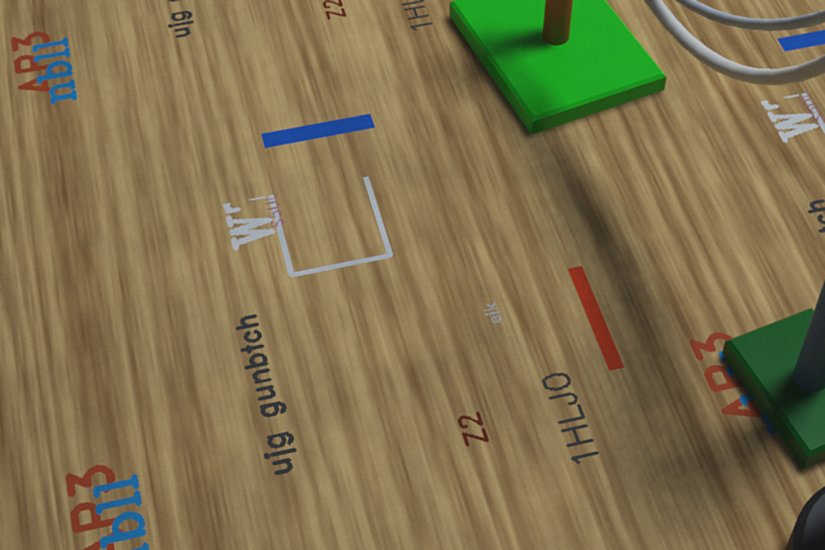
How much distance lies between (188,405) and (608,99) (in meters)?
0.314

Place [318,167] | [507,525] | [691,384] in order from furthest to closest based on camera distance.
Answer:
[318,167], [691,384], [507,525]

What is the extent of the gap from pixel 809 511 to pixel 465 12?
0.397 metres

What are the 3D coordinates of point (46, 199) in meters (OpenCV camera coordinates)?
(-0.210, -0.043, 0.857)

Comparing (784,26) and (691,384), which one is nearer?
(784,26)

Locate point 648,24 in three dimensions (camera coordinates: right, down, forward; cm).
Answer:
(15.0, -15.9, 94.7)

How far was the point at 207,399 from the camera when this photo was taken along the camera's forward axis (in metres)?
0.770

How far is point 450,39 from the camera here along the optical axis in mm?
939

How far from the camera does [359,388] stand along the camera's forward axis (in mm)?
774

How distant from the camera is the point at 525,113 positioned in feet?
2.895

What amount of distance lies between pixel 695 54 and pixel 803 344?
15.5 centimetres

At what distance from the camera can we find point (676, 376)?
77.7 cm

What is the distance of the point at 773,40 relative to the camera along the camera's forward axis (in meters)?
0.936

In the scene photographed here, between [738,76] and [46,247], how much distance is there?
1.275ft

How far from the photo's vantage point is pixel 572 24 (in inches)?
36.41

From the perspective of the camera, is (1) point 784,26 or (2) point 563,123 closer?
(1) point 784,26

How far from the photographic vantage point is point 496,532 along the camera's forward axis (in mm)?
721

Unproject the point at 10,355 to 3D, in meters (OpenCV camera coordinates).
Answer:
(-0.213, 0.043, 0.788)

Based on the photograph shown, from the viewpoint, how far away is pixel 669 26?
0.769m

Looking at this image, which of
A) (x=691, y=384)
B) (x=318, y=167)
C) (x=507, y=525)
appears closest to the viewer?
(x=507, y=525)

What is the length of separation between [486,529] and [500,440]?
52 millimetres

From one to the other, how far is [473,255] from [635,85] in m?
0.157

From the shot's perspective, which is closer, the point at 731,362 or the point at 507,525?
the point at 507,525
